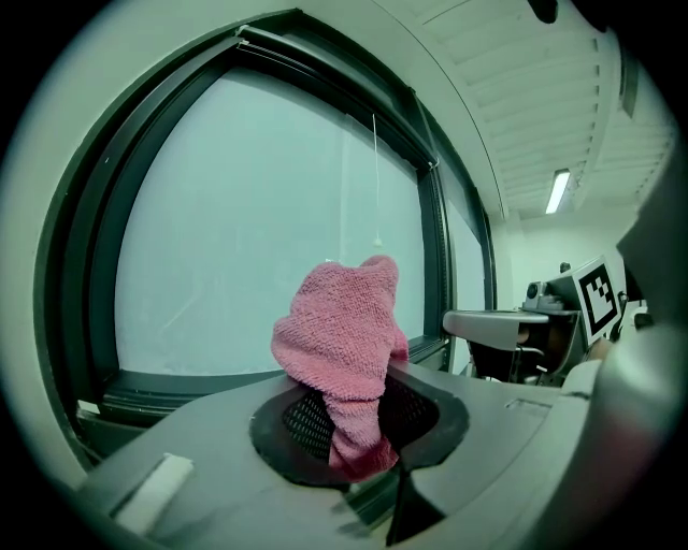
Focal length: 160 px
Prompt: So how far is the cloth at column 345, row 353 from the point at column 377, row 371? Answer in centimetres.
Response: Best guess: 1.9 cm.

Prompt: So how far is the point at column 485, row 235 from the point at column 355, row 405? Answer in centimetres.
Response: Best guess: 242.7 cm.

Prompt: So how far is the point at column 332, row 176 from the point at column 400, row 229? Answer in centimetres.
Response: Best guess: 27.8 cm.

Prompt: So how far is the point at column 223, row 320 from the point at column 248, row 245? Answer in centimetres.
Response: Best guess: 12.7 cm.

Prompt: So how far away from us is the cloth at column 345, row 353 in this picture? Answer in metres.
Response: It's roughly 0.069 m from the lens.

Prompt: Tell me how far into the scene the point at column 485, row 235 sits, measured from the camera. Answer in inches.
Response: About 64.8 in from the camera.

